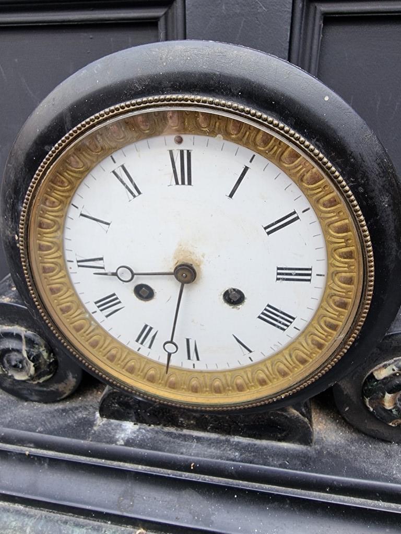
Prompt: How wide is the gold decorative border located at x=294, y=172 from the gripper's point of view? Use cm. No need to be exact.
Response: 13 cm

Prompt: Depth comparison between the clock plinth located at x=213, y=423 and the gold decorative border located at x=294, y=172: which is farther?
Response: the clock plinth

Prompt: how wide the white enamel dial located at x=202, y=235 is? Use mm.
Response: 99 mm

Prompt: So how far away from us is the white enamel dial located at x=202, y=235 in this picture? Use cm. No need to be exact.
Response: 24 cm

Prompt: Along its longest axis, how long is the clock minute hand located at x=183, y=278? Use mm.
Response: 42 mm

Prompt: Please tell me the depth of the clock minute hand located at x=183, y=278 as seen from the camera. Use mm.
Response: 249 mm

